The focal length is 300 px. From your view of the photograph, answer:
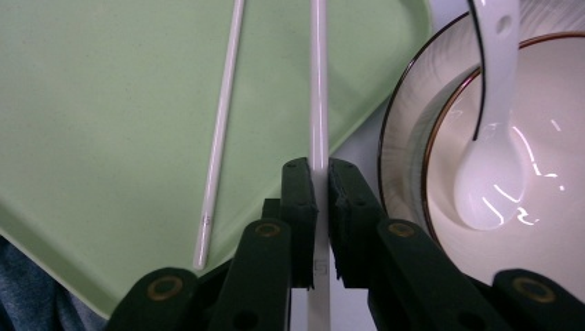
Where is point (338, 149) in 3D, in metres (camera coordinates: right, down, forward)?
(0.029, -0.010, 0.187)

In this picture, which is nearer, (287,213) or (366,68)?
(287,213)

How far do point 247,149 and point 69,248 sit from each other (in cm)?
12.3

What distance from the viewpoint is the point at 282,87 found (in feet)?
0.592

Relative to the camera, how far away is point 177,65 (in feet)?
0.579

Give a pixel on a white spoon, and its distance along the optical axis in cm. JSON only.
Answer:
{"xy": [490, 166], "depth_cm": 15.6}

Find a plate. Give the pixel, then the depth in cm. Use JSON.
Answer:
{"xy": [406, 116], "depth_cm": 16.2}

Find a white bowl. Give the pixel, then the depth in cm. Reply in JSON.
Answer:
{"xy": [531, 171], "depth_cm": 17.3}

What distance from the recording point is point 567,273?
0.518 ft

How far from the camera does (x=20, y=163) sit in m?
0.175

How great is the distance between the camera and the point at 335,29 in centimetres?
18.1

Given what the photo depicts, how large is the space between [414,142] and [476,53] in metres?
0.078

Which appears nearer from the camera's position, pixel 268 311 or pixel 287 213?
pixel 268 311

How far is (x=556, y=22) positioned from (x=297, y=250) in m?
0.196

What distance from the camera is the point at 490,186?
0.163 metres

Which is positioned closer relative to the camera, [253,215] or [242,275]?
[242,275]

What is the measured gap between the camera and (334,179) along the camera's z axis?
0.092 metres

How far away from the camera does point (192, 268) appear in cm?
18.4

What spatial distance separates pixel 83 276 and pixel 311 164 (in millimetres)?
166

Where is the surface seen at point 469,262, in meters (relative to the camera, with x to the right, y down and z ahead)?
(0.101, 0.055, 0.169)
